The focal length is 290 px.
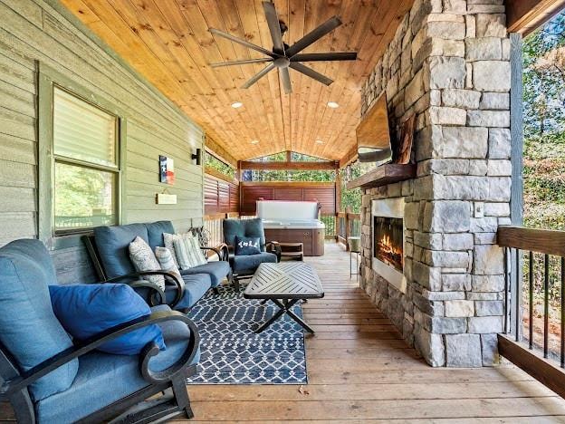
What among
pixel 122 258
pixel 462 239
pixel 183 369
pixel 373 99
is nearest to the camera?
pixel 183 369

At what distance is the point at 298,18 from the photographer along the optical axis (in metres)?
2.68

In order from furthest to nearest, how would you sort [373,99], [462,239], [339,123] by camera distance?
[339,123] > [373,99] > [462,239]

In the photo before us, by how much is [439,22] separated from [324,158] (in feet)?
22.7

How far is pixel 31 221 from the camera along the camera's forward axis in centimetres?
191

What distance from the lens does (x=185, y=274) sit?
9.78ft

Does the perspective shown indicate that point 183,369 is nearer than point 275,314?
Yes

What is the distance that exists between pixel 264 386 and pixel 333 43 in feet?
10.4

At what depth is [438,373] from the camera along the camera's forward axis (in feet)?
6.41

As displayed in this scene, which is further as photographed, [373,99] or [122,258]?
[373,99]

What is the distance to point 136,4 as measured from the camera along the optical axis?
2.34 meters

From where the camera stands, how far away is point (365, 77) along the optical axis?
372 centimetres

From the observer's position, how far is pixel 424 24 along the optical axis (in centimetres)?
213

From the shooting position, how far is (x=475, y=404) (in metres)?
1.65

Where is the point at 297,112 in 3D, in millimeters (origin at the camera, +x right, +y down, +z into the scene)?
(291, -1917, 5570)

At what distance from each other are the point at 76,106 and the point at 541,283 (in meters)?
3.97

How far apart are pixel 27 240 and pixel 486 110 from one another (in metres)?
2.94

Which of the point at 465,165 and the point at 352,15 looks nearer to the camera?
the point at 465,165

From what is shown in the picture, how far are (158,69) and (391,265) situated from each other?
339cm

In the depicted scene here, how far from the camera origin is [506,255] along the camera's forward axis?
2.06 m

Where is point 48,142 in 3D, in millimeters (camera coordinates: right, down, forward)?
(-1631, -482, 2011)

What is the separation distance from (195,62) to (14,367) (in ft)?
10.6

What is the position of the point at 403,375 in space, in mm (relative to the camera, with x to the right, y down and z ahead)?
(814, 1100, 1935)
